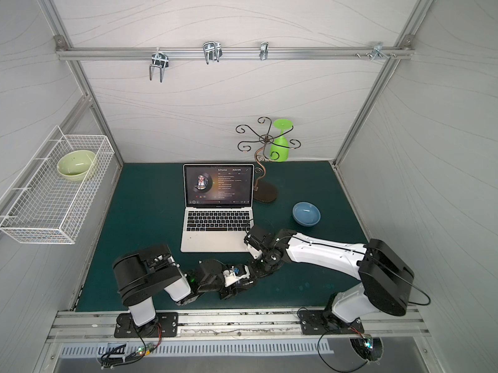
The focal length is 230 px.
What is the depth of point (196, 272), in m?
0.70
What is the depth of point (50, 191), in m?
0.71
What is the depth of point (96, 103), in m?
0.98
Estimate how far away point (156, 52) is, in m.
0.79
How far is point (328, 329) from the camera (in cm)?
73.2
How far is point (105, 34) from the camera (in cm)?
80.4
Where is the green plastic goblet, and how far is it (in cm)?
(279, 149), 97.6 cm
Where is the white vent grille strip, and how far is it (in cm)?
(105, 349), 71.5 cm
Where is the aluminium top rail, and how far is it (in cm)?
(62, 52), 78.0 cm
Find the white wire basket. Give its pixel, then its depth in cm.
(50, 199), 69.6 cm
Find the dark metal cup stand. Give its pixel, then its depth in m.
(266, 192), 1.099 m
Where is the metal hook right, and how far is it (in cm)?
(378, 45), 78.0 cm
